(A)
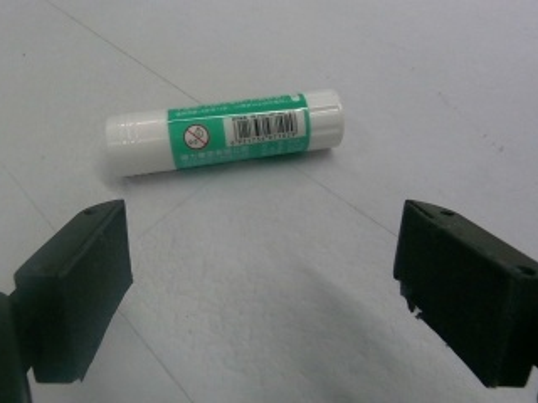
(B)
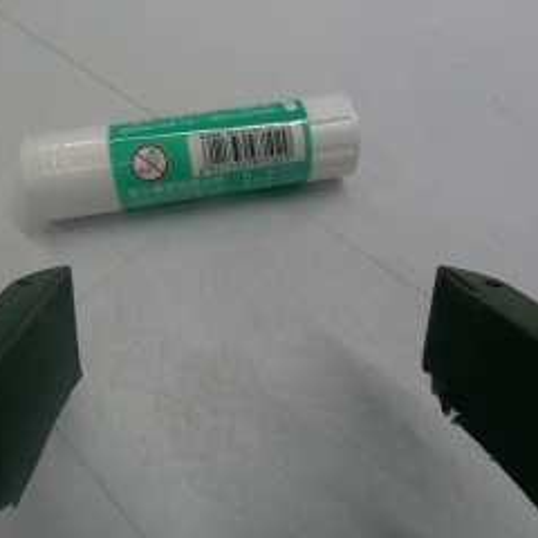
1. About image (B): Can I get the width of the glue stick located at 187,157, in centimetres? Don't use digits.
Two centimetres
